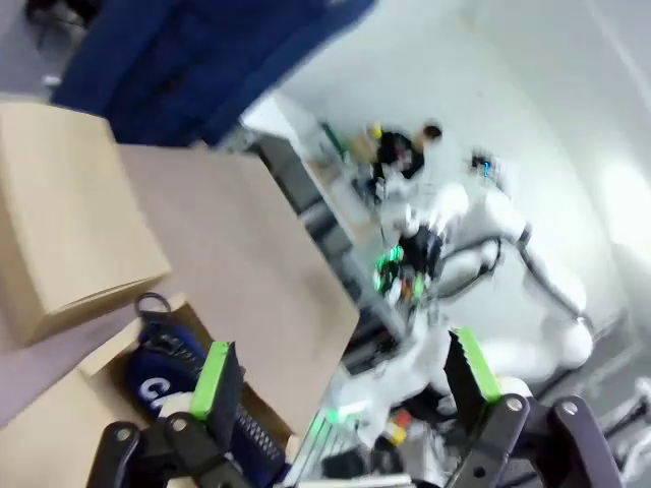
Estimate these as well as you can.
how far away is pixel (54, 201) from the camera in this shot approximately 28.9 centimetres
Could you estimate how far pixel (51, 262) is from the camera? approximately 26.2 centimetres
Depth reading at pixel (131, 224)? approximately 37.8 centimetres
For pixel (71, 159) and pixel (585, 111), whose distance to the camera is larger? pixel (585, 111)
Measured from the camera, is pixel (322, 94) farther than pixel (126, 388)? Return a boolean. true
